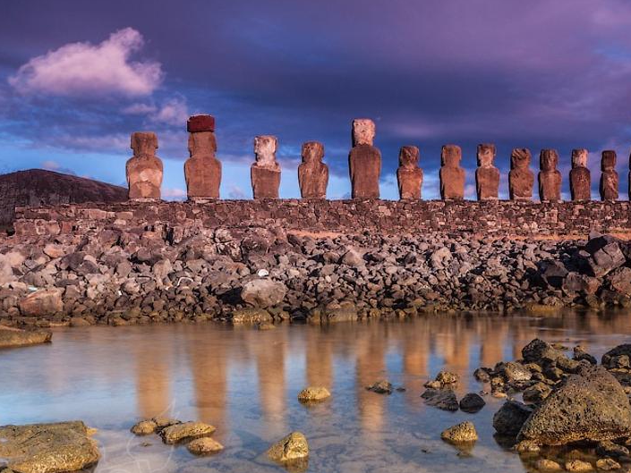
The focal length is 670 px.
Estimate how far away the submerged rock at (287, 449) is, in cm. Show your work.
Endpoints: (266, 452), (309, 452)
Real size ~ 28.3 cm
Size in the image = 309 - 266 = 43 px
Distance from the camera = focal length * real size / size in the image = 670 * 28.3 / 43 = 441.0 cm
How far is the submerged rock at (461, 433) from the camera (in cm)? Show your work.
Endpoints: (441, 438), (476, 430)
Real size ~ 25.8 cm
Size in the image = sqrt((476 - 441)**2 + (438 - 430)**2) = 36 px
Distance from the camera = focal length * real size / size in the image = 670 * 25.8 / 36 = 480.2 cm
